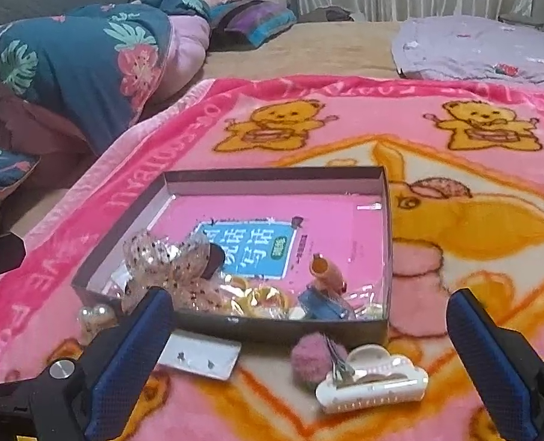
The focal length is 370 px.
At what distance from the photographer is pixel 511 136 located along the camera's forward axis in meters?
0.494

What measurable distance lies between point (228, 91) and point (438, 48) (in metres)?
0.652

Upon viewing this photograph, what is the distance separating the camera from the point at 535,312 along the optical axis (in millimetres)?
254

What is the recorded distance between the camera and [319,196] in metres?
0.448

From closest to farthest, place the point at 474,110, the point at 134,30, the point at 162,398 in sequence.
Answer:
the point at 162,398 → the point at 474,110 → the point at 134,30

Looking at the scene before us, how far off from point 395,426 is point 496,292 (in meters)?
0.158

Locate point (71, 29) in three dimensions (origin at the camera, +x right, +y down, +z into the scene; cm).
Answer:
(-38.5, -34.2, 54.6)

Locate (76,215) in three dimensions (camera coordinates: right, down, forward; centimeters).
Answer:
(-30.6, -0.3, 51.9)

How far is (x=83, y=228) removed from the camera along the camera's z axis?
1.593 feet

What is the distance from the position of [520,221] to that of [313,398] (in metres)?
0.295

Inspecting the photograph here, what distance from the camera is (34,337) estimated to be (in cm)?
32.2

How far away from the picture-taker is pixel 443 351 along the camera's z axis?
255mm

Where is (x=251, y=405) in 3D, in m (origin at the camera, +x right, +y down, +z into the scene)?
(-0.017, 0.136, 0.248)

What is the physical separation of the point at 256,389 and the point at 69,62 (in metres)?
0.586

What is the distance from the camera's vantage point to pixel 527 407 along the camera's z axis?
0.059 m

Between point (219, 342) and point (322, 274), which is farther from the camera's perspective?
point (219, 342)

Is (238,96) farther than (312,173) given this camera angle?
Yes

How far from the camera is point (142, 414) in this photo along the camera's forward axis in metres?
0.246

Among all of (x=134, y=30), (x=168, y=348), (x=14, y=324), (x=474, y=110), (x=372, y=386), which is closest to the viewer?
(x=372, y=386)

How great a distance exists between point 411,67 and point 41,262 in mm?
837

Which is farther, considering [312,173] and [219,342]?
[312,173]

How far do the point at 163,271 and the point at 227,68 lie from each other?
3.076ft

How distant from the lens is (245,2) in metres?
1.408
